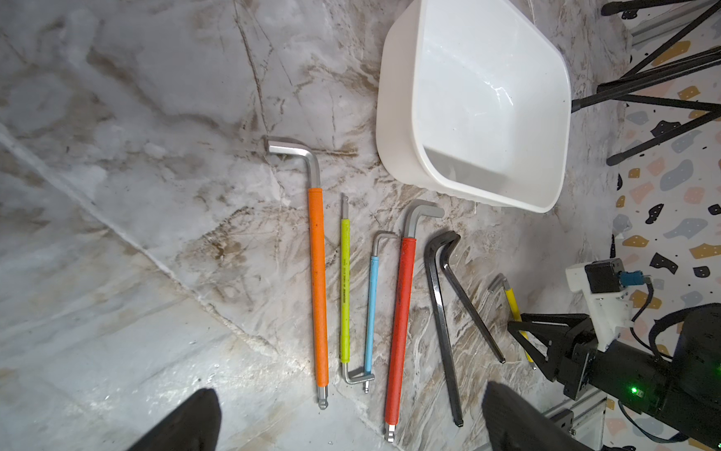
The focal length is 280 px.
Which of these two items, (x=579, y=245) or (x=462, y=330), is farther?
(x=579, y=245)

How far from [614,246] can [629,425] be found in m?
0.38

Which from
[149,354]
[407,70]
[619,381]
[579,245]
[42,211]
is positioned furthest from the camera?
[579,245]

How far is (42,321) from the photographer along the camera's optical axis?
14.2 centimetres

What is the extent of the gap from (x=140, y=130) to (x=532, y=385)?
58.1 centimetres

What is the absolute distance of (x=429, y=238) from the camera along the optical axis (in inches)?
12.10

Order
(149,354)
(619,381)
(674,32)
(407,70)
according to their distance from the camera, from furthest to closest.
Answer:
1. (674,32)
2. (619,381)
3. (407,70)
4. (149,354)

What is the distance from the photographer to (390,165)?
250 mm

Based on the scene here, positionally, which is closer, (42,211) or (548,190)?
(42,211)

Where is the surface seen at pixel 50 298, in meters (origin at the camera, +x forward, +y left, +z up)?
(0.144, 0.171, -0.038)

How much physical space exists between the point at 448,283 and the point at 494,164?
0.15 m

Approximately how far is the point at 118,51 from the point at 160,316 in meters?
0.15

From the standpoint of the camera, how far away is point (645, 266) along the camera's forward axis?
2.046 ft

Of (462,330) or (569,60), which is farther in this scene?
(569,60)

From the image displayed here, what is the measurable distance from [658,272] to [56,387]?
931 millimetres

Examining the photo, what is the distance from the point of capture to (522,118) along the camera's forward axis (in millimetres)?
361

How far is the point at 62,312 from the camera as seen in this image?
0.15 m

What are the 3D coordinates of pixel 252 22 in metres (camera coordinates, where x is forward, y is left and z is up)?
(0.202, 0.077, 0.134)

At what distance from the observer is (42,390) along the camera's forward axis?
14.2 centimetres

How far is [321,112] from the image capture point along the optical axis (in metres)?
0.23

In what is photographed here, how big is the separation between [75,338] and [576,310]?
0.69m

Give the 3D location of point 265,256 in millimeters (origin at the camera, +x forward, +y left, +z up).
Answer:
(208, 73, -23)

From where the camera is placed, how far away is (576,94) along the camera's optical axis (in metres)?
0.49
